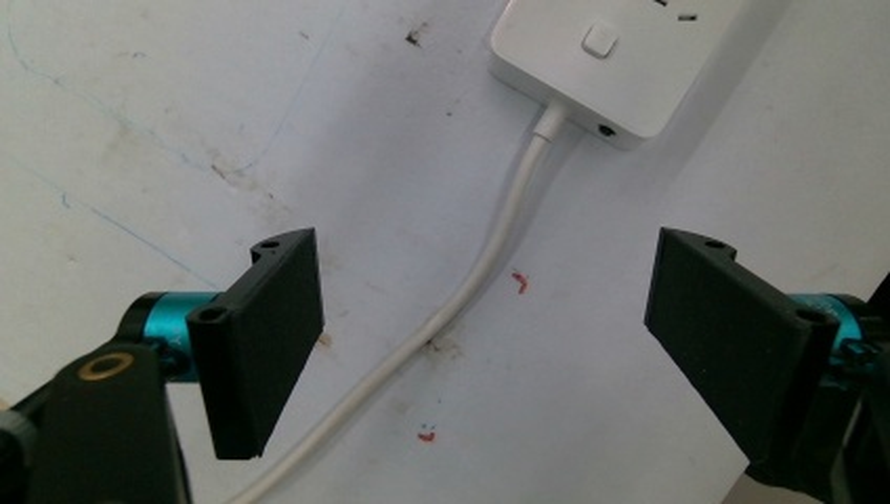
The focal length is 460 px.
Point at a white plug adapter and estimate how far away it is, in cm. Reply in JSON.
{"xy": [609, 55], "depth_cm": 19.7}
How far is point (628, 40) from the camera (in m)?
0.196
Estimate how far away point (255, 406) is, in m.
0.076
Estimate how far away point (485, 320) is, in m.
0.237
